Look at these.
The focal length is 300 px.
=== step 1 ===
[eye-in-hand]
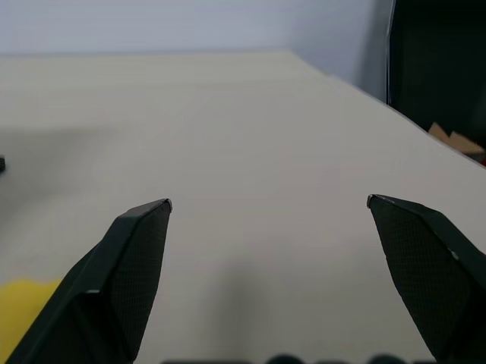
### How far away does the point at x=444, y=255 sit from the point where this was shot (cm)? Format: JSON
{"result_cm": 6.7}

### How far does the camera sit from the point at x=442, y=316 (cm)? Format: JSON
{"result_cm": 6.8}

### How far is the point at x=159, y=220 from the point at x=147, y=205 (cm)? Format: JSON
{"result_cm": 0.7}

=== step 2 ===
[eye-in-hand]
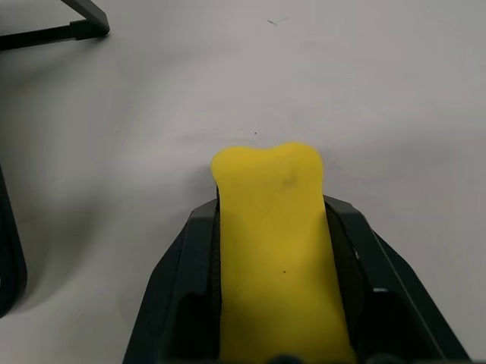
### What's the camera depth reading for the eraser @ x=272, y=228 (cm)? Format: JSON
{"result_cm": 8.8}

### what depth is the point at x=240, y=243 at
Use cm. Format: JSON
{"result_cm": 8.6}

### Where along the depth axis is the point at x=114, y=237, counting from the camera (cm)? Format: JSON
{"result_cm": 9.9}

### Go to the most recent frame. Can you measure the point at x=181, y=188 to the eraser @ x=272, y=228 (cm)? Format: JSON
{"result_cm": 3.9}

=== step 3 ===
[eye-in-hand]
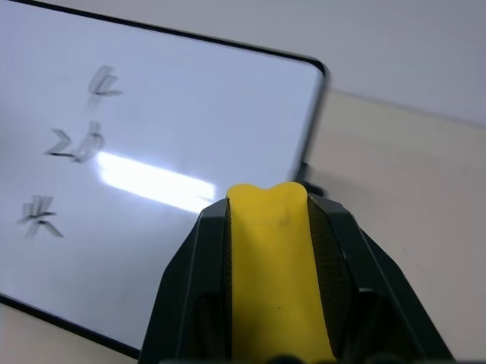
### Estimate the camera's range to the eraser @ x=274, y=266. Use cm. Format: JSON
{"result_cm": 9.0}

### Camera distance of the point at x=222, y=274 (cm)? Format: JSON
{"result_cm": 6.4}

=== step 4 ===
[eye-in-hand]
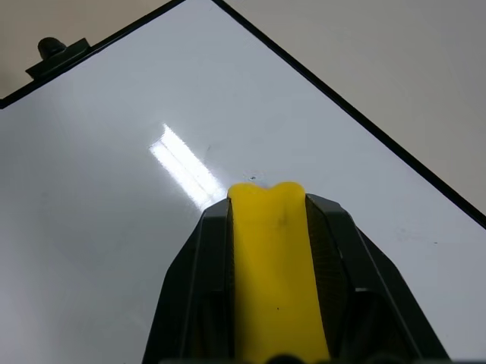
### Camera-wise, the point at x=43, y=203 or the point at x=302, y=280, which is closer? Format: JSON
{"result": "point at x=302, y=280"}

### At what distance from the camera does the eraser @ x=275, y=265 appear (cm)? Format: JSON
{"result_cm": 9.0}

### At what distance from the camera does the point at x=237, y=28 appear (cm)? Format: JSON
{"result_cm": 14.8}

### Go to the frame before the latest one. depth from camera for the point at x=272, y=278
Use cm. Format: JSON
{"result_cm": 8.8}

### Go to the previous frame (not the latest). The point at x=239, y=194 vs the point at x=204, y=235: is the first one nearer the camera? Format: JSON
{"result": false}

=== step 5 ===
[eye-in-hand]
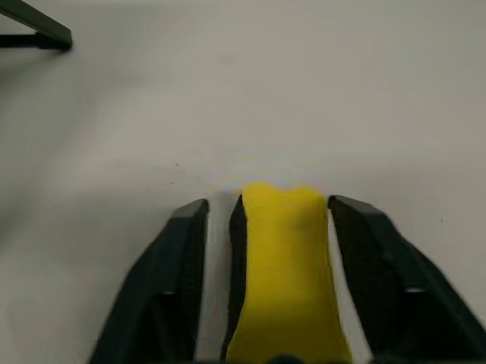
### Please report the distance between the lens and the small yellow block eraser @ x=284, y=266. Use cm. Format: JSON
{"result_cm": 9.2}

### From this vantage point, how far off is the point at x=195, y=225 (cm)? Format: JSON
{"result_cm": 8.1}

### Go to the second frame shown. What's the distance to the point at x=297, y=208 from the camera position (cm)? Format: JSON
{"result_cm": 9.1}

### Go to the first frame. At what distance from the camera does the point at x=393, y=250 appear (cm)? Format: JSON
{"result_cm": 8.8}

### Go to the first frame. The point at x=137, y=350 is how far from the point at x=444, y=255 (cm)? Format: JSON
{"result_cm": 7.5}

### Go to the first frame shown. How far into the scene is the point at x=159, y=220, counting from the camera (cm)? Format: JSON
{"result_cm": 9.1}

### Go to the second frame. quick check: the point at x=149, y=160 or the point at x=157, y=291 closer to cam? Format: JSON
{"result": "point at x=157, y=291"}

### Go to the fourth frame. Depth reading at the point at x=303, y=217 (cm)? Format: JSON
{"result_cm": 10.0}

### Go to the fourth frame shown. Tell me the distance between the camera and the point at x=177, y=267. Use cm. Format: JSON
{"result_cm": 6.8}

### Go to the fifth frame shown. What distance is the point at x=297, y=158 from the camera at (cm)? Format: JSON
{"result_cm": 13.4}

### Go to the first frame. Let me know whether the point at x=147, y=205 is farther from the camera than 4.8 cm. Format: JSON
{"result": true}

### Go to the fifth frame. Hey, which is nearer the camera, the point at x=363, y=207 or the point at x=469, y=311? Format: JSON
{"result": "point at x=469, y=311"}

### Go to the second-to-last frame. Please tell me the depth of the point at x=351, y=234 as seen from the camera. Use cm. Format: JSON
{"result_cm": 7.2}

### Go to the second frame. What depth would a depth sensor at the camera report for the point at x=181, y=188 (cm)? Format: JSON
{"result_cm": 11.0}

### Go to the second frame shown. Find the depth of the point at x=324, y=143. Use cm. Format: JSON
{"result_cm": 12.1}

